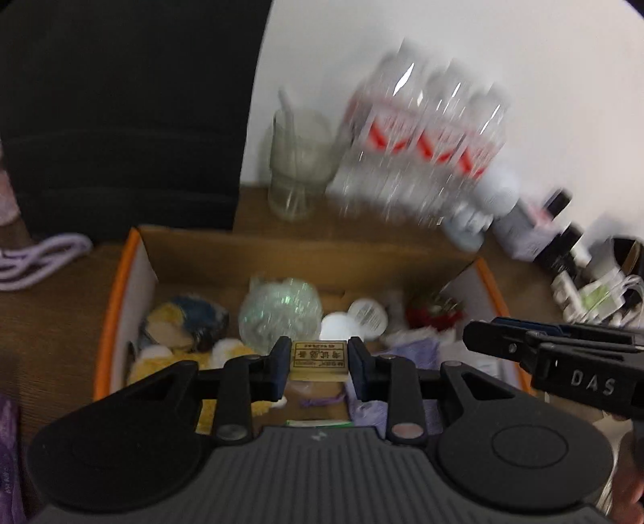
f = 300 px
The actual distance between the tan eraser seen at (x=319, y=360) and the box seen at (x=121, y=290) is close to 5.4 inches.
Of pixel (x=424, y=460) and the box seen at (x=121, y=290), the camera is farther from the box seen at (x=121, y=290).
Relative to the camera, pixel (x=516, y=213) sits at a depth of 17.2 inches.
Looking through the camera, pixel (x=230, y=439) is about 2.2 inches away.
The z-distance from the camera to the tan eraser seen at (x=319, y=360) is 5.3 inches.
